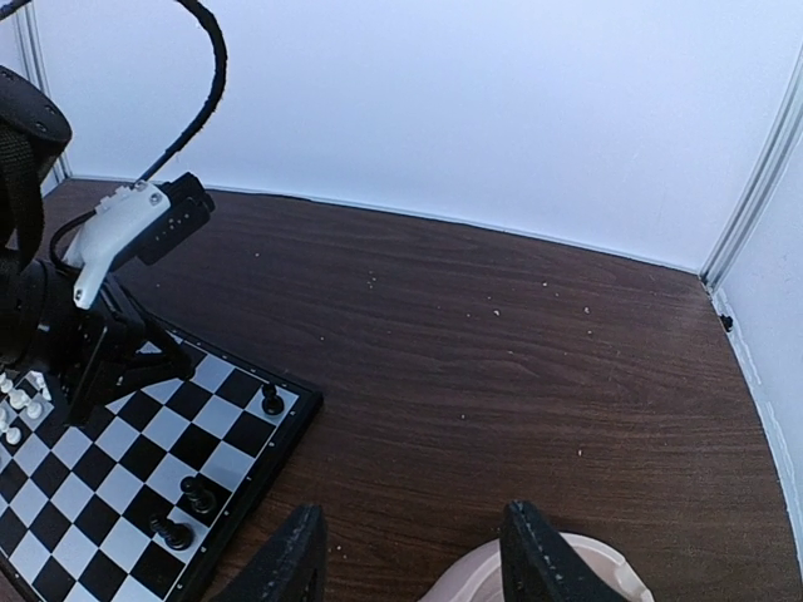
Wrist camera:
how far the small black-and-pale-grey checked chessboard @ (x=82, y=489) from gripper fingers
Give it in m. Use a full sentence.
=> The small black-and-pale-grey checked chessboard is located 0.299 metres from the end effector's fingertips.
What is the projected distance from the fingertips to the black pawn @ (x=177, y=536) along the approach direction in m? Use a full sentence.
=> The black pawn @ (x=177, y=536) lies ahead of the gripper tips, along the gripper axis, by 0.074 metres.
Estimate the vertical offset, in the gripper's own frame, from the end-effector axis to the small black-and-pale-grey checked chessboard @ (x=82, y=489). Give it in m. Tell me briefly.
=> It's 0.140 metres down in the gripper's frame.
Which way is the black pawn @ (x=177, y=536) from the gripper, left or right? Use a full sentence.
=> Compared with the jaws, the black pawn @ (x=177, y=536) is off to the left.
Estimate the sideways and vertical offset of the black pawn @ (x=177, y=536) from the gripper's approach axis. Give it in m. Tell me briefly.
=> Shift 0.150 metres left and 0.141 metres down.
